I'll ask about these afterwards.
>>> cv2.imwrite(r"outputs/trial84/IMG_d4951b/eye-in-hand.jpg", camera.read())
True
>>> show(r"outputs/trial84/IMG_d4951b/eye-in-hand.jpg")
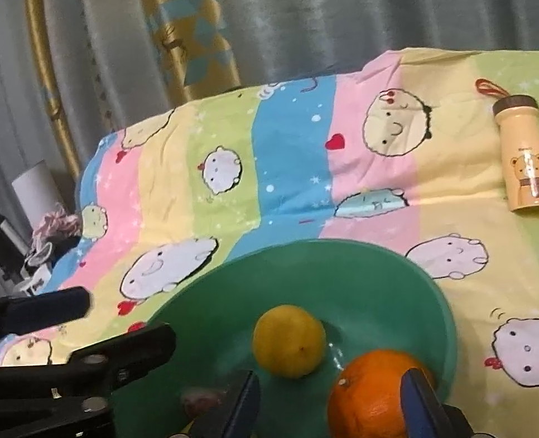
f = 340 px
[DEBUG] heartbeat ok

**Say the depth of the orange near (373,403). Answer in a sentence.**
Judging by eye, the orange near (373,403) is 141 mm from the camera.

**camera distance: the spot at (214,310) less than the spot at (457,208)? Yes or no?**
yes

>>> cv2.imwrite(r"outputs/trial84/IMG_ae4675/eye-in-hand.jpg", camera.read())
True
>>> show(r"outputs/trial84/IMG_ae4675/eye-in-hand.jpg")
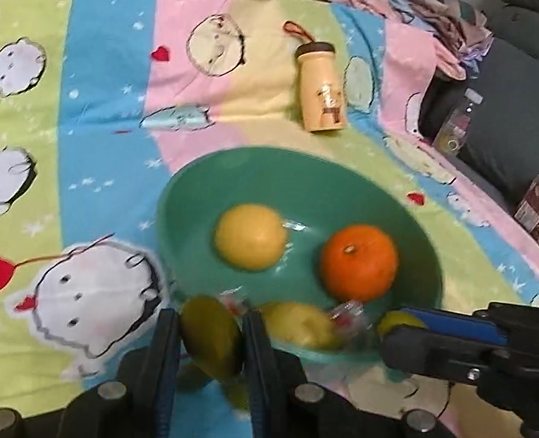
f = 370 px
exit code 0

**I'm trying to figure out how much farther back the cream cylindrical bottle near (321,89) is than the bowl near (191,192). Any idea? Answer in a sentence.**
The offset in depth of the cream cylindrical bottle near (321,89) relative to the bowl near (191,192) is 256 mm.

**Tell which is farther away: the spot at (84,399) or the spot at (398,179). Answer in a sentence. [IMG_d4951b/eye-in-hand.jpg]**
Given the spot at (84,399) and the spot at (398,179), the farther one from the lens is the spot at (398,179).

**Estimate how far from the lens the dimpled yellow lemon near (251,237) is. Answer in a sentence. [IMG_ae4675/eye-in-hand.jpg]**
Measured from the camera, the dimpled yellow lemon near (251,237) is 277 mm away.

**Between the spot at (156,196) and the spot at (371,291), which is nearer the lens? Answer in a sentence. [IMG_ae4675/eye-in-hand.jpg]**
Of the spot at (156,196) and the spot at (371,291), the one nearer the lens is the spot at (371,291).

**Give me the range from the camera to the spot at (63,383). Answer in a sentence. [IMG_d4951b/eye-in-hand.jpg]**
The photo places the spot at (63,383) at a depth of 91 mm.

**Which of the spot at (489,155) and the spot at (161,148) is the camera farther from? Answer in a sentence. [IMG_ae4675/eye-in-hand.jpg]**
Between the spot at (161,148) and the spot at (489,155), the one that lies farther from the camera is the spot at (489,155).

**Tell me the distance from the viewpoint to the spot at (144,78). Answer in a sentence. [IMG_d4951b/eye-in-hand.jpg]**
The photo places the spot at (144,78) at a depth of 1011 mm.

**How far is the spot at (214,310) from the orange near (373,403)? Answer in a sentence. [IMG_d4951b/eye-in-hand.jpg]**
The spot at (214,310) and the orange near (373,403) sit about 156 mm from each other.

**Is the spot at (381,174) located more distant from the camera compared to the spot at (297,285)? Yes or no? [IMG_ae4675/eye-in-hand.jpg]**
yes

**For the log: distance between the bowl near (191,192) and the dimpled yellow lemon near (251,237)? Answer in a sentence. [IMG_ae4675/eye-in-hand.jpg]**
The dimpled yellow lemon near (251,237) lies at a distance from the bowl near (191,192) of about 57 mm.

